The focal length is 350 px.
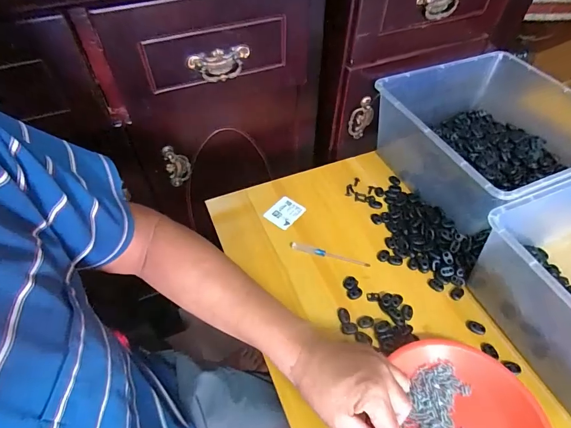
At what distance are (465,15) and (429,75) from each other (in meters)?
0.101

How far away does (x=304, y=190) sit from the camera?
63.7 centimetres

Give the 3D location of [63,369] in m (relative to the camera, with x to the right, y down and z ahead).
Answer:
(-0.143, 0.100, 0.227)

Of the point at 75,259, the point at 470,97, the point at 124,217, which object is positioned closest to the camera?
the point at 75,259

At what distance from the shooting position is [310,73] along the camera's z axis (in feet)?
1.890

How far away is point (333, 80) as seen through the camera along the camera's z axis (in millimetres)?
584

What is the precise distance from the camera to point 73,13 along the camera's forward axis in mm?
404

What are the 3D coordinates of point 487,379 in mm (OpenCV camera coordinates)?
(239, 195, 418)

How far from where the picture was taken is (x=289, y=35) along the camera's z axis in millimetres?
518

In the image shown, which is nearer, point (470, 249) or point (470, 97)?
point (470, 249)

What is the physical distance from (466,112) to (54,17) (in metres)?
0.718

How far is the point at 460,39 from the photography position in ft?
2.033

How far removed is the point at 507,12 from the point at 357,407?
0.685 metres

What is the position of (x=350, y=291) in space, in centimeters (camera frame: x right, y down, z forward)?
(9.4, 11.1, 50.8)

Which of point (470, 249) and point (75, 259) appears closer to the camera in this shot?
point (75, 259)

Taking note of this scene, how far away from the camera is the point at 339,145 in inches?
27.55

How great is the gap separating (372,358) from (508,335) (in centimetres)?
23.0

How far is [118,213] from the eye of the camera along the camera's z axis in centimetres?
34.2

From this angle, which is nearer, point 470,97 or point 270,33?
point 270,33

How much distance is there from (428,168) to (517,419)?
381 millimetres

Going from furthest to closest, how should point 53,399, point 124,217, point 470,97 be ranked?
point 470,97 → point 124,217 → point 53,399

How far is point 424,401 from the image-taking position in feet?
1.355

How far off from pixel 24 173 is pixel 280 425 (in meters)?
0.426
